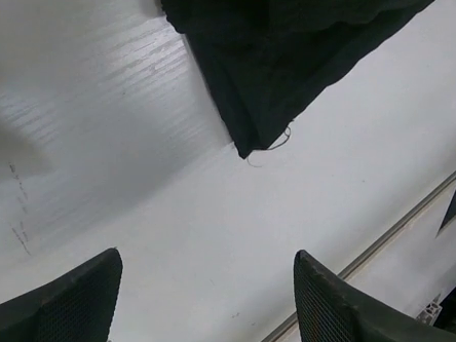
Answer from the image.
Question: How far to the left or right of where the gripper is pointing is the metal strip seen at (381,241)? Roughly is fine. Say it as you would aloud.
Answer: One hundred eighty-eight millimetres right.

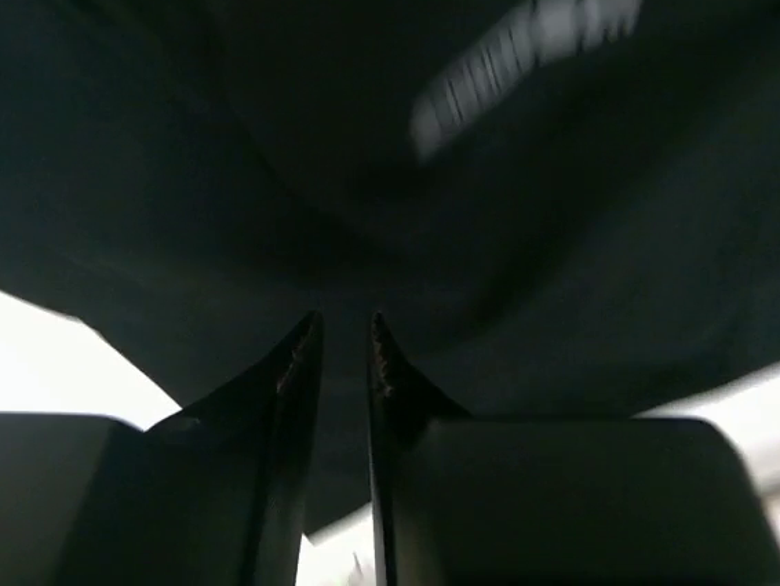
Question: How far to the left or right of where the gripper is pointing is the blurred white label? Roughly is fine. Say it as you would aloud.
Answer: Forty-eight millimetres right.

